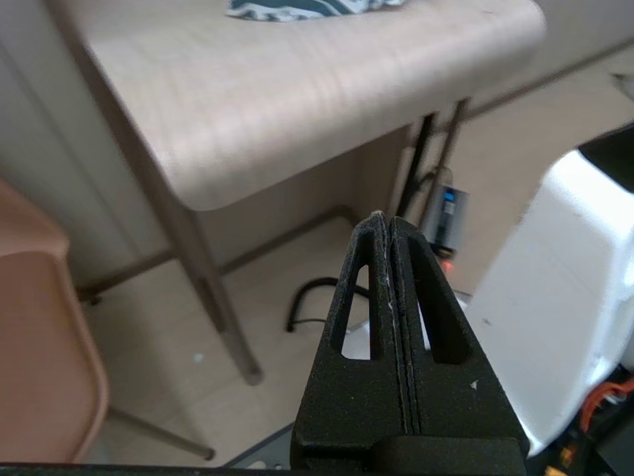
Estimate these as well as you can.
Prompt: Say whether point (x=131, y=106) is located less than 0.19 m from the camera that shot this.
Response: no

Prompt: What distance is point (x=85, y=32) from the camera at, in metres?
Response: 0.430 m

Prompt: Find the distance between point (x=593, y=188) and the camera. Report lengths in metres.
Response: 0.233 m

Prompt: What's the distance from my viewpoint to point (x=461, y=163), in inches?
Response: 54.5 in

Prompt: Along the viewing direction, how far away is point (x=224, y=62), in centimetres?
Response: 41.5 cm

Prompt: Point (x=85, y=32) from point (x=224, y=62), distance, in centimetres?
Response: 14.0 cm

